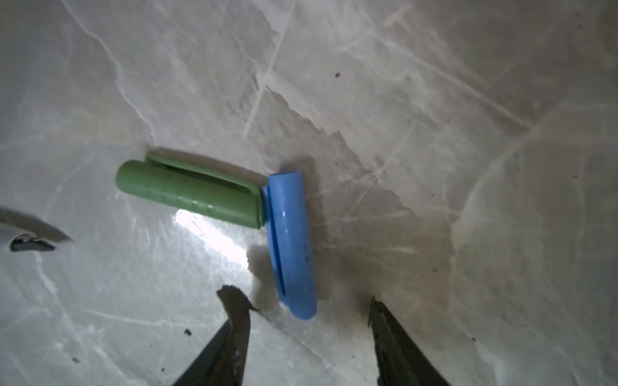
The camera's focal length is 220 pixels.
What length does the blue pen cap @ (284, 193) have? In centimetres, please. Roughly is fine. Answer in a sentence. End to end, the blue pen cap @ (284, 193) spans about 6 centimetres.
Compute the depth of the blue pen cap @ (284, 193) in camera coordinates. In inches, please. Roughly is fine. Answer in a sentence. The camera is separated from the blue pen cap @ (284, 193) by 3 inches.
